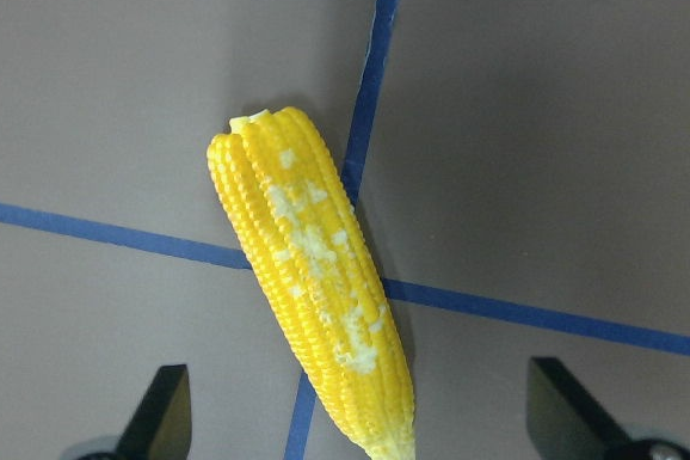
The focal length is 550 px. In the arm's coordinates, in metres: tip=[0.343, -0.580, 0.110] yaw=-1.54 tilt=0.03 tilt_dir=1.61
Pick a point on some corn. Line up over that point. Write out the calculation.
Corn: at (308, 293)
Spot straight below the gripper: (347, 295)
Offset right in the image ≈ -0.016 m
Offset up in the image ≈ 0.002 m
Image right, in the arm's axes = (cos(yaw), sin(yaw)) = (cos(-1.54), sin(-1.54)) = (0.031, -1.000)
Image up, in the arm's axes = (-sin(yaw), cos(yaw)) = (1.000, 0.031)
Move = offset right × image right + offset up × image up = -0.016 × (0.031, -1.000) + 0.002 × (1.000, 0.031) = (0.002, 0.016) m
Target = tip + move = (0.343, -0.580) + (0.002, 0.016) = (0.345, -0.564) m
Distance to move = √(0.002² + 0.016²) = 0.016 m
Already lined up (within 0.02 m)? 0.016 < 0.02, so yes
